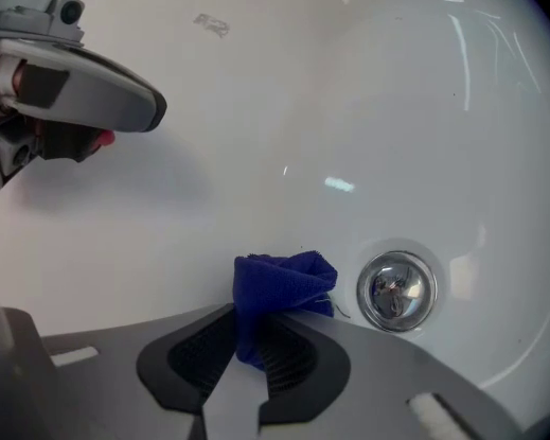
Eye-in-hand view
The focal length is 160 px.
How far from the camera would you say the blue cloth near (281, 280) is in m?
0.090

Camera distance of the spot at pixel (304, 303) in m?
0.094

depth of the spot at pixel (228, 345) relative to the spot at pixel (148, 112), how much more
(in m)
0.026

So is the spot at pixel (372, 298) further from the camera than 0.2 meters, would you say?
no

If you stretched a string from the blue cloth near (281, 280) straight to the spot at pixel (372, 298), how long would it be in m?
0.106

Camera distance of the spot at pixel (302, 275) in m?
0.095

How much further from the camera does the spot at pixel (392, 280) appear to be than the spot at pixel (231, 348) in m?
0.040

